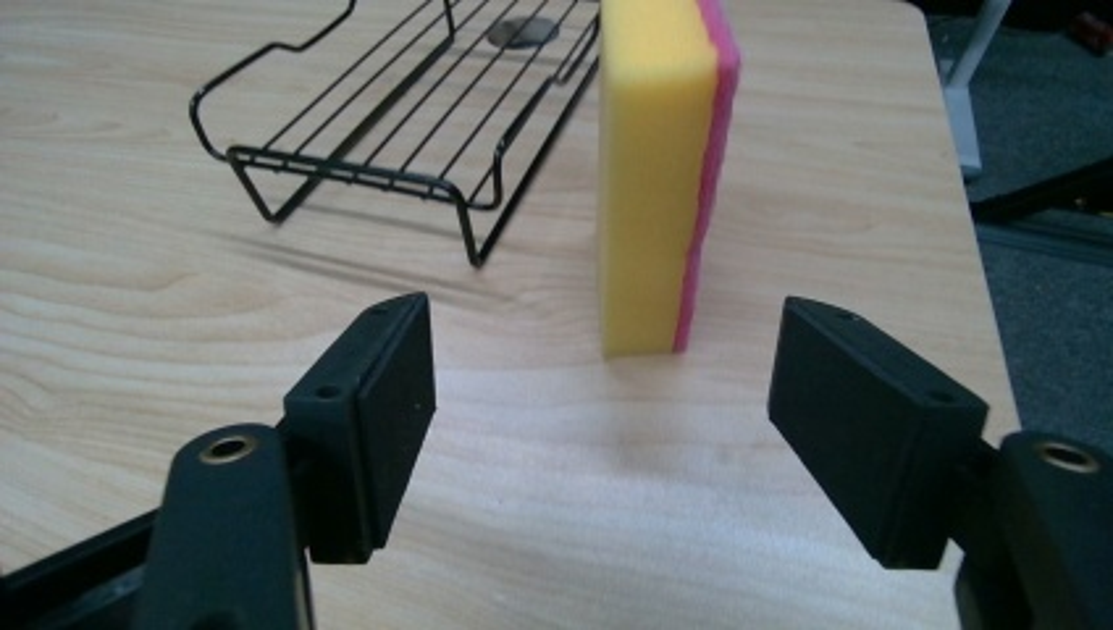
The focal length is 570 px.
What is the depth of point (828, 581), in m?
0.159
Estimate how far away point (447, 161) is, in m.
0.296
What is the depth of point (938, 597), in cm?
15.5
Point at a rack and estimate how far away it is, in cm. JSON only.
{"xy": [434, 122], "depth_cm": 32.1}
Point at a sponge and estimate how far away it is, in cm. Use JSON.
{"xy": [670, 48], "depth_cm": 12.8}
